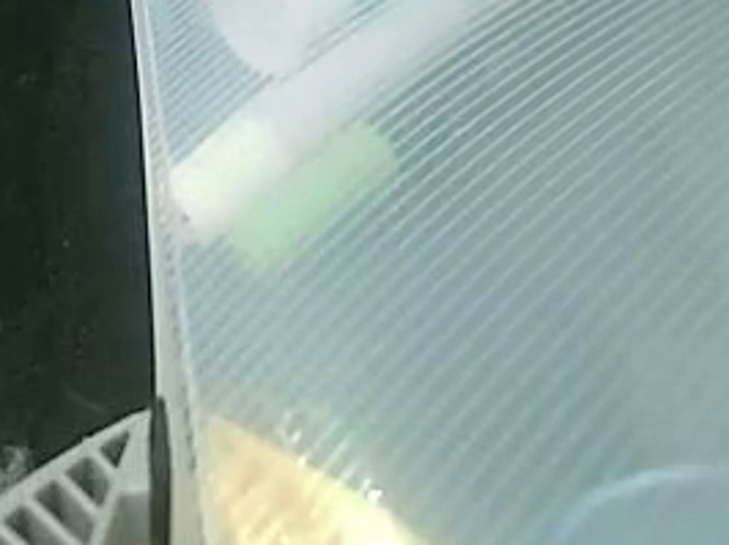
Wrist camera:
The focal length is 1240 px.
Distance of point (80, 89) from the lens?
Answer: 240 mm
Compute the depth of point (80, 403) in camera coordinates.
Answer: 229 mm
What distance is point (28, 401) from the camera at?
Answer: 228 mm
